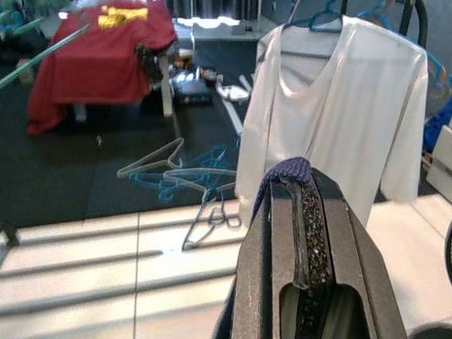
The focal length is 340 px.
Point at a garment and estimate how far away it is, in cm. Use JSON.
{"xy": [347, 113], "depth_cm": 55.6}
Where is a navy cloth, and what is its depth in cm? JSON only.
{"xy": [295, 168], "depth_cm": 9.3}
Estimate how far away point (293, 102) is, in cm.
62.1
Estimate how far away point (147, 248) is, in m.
1.066
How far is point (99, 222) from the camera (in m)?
1.130
